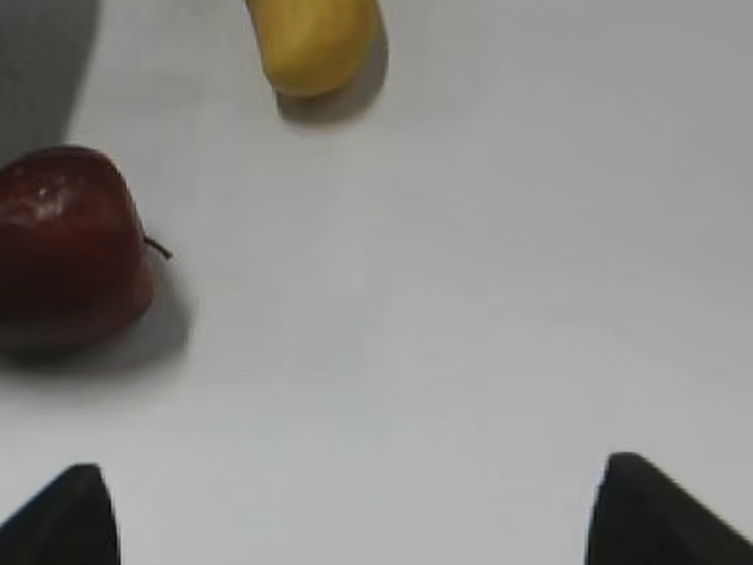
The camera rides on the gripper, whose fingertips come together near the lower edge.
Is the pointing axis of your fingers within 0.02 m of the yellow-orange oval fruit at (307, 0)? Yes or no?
No

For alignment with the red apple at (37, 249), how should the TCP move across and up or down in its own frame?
Move the gripper 4.0 in to the left and 1.0 in down.

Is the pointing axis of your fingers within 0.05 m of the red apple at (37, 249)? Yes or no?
No

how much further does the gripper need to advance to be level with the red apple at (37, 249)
About 7.7 in along the axis.

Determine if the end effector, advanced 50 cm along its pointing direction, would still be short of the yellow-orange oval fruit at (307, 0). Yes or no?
No

